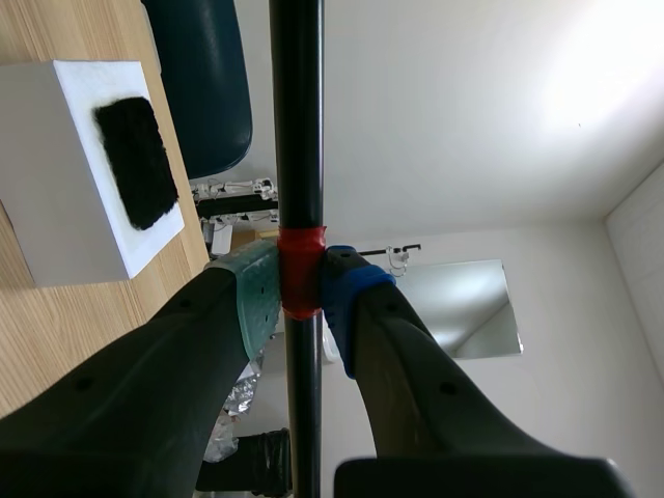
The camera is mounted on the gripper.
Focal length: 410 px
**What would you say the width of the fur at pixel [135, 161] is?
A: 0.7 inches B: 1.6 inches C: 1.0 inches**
B

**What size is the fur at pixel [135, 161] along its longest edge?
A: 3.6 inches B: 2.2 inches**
A

